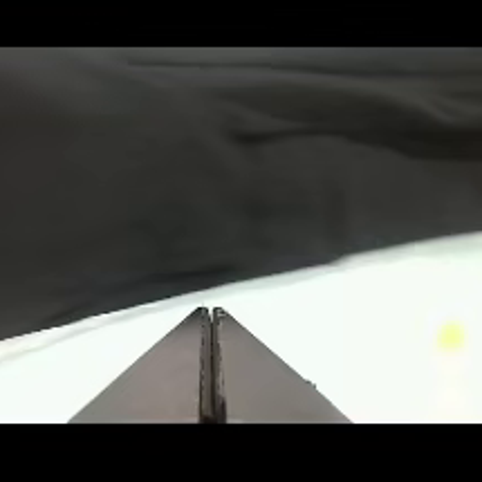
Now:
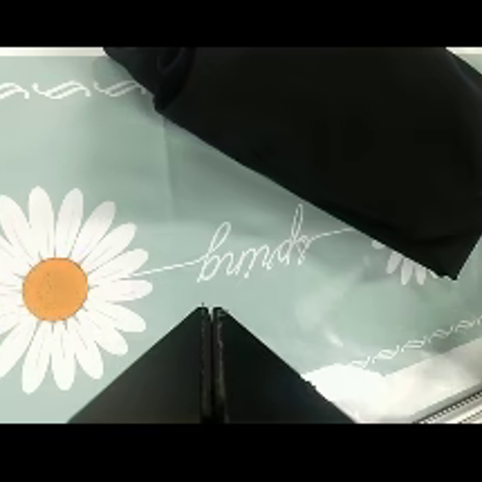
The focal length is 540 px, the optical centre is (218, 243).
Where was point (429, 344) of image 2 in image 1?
out of view
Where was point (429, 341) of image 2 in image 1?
out of view
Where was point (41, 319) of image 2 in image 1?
out of view
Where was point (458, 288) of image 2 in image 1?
out of view
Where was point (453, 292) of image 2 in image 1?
out of view
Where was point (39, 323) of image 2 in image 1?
out of view
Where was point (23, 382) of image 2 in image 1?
out of view
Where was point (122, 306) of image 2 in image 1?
out of view
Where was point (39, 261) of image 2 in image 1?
out of view
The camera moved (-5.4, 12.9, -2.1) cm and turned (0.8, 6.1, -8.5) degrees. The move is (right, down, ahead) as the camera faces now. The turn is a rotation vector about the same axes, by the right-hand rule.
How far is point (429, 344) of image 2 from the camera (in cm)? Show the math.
Same point in image 1: out of view, so can't triangulate
Depth ≈ 48.3 cm
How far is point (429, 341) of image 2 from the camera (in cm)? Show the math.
Same point in image 1: out of view, so can't triangulate
Depth ≈ 48.3 cm
